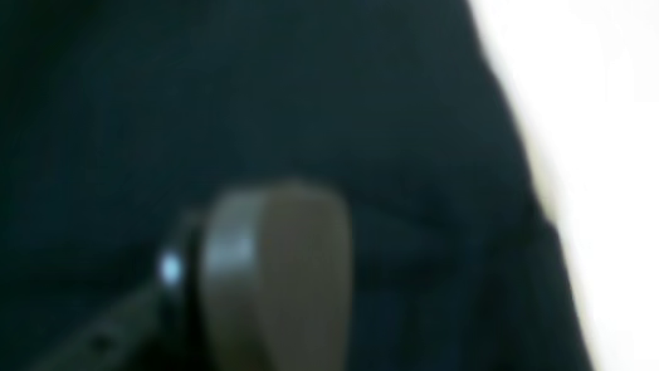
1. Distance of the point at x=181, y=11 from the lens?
22.2 centimeters.
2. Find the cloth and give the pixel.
x=84, y=88
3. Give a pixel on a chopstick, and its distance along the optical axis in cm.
Chopstick not visible.
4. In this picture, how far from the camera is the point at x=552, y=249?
16.1 centimeters.
